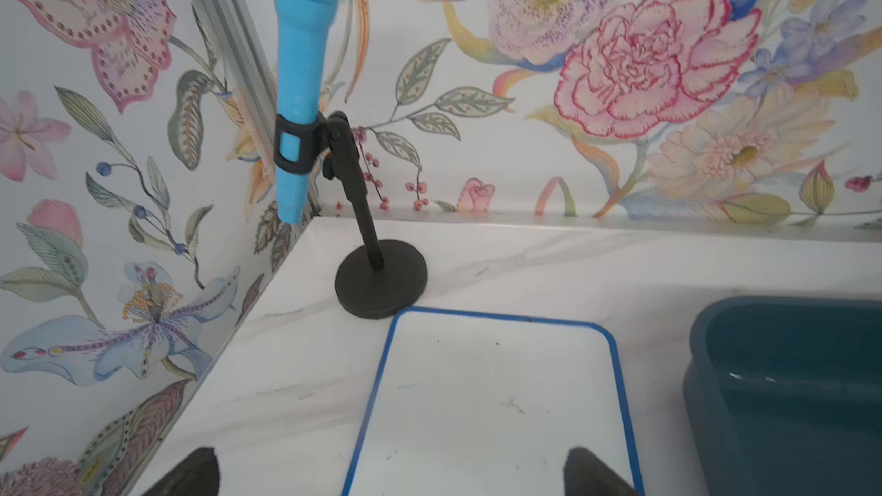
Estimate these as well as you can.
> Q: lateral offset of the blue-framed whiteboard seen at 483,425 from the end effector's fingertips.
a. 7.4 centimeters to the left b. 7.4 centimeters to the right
b
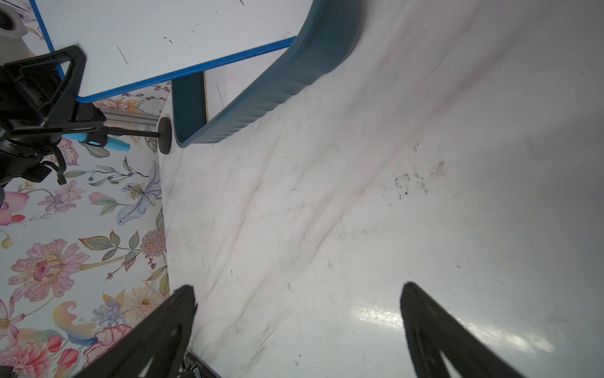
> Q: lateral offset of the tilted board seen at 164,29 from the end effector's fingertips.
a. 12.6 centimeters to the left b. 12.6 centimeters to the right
a
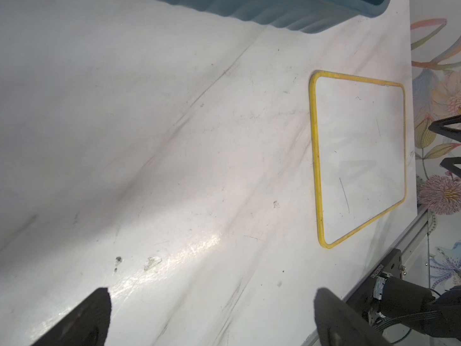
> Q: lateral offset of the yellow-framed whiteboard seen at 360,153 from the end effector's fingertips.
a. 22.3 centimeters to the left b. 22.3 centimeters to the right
b
